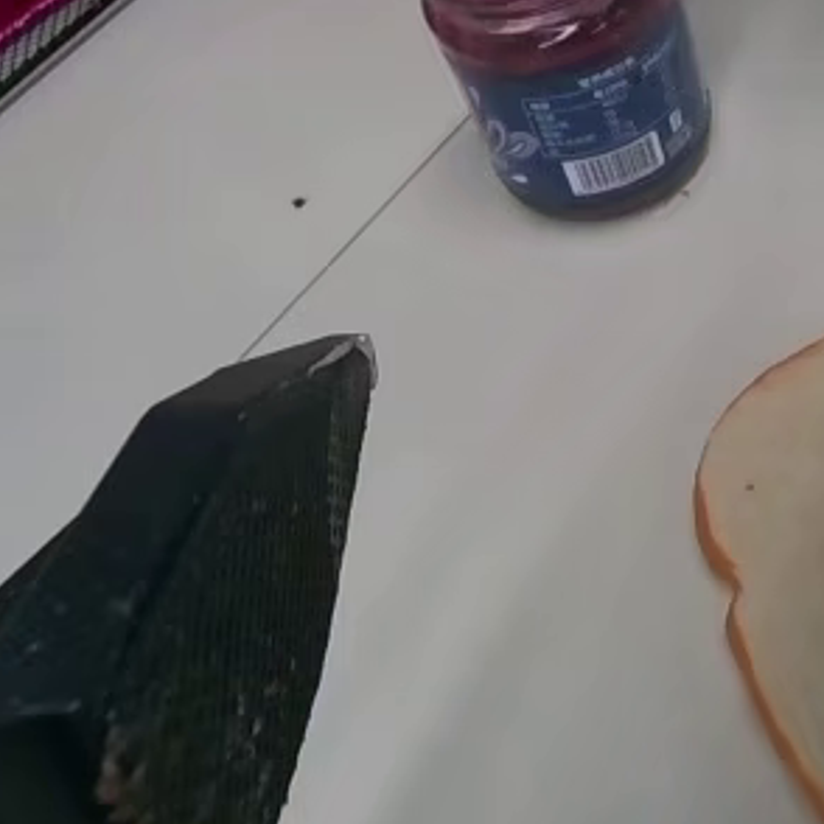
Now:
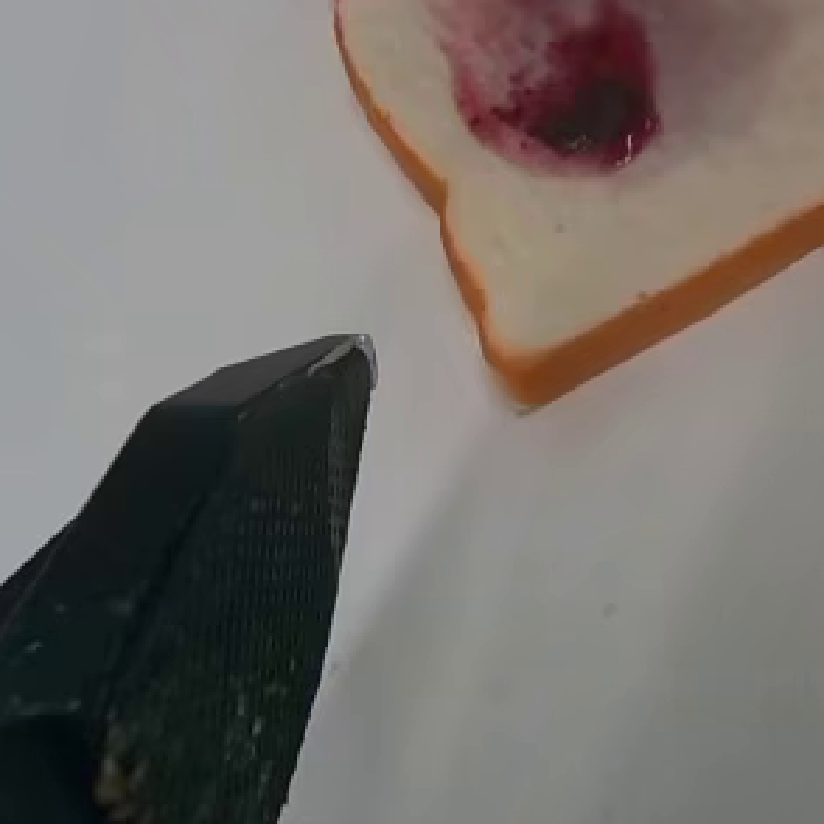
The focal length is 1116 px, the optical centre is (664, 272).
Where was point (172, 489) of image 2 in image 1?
on the gripper
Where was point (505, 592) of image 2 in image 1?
out of view
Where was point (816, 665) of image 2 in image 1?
out of view
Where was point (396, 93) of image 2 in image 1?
[814, 742]
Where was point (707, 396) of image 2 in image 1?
out of view
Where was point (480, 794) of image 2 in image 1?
out of view
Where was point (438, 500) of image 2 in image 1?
out of view
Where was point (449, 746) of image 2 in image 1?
out of view
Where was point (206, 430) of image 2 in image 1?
on the gripper
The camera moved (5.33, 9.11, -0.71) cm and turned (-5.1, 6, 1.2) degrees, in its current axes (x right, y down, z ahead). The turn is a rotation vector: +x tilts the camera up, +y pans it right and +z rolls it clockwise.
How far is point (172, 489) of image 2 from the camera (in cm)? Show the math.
In image 1: it moves with the camera, so can't triangulate
Depth ≈ 7.0 cm
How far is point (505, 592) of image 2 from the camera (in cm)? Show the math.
In image 1: out of view, so can't triangulate
Depth ≈ 15.3 cm
